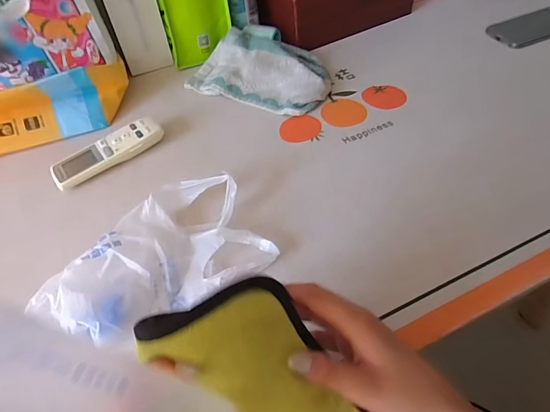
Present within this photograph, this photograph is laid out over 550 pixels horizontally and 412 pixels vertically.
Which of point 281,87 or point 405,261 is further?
point 281,87

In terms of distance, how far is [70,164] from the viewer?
1.613 ft

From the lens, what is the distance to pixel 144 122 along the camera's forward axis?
1.715 ft

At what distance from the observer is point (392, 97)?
0.553 metres

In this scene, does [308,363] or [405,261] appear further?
[405,261]

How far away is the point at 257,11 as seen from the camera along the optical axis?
0.668 metres

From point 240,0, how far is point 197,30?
97mm

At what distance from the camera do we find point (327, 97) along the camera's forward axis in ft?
1.851

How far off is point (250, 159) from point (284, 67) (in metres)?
0.190

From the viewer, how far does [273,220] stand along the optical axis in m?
0.431

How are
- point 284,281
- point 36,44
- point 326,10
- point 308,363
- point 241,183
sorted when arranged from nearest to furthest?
point 308,363 < point 284,281 < point 241,183 < point 36,44 < point 326,10

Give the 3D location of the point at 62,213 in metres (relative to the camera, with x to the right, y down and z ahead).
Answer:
(-0.262, 0.010, 0.454)

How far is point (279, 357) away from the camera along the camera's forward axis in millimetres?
226

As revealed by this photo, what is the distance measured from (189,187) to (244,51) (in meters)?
0.312

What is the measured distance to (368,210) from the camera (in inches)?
16.74

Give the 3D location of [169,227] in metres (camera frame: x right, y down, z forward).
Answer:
(-0.116, 0.024, 0.406)

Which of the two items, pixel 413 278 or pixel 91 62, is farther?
pixel 91 62

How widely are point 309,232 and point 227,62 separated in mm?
361

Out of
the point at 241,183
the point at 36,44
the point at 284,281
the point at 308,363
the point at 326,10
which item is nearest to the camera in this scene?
the point at 308,363

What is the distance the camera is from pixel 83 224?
441 mm

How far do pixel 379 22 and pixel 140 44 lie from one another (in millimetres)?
433

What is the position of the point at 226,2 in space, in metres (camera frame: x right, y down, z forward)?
(-0.080, -0.340, 0.614)

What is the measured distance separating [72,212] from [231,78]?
0.311 meters
